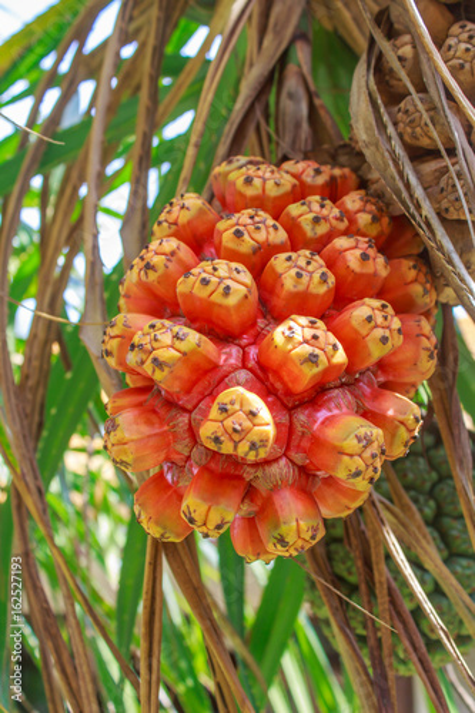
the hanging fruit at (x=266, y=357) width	159 millimetres
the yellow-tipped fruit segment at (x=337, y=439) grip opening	39 millimetres
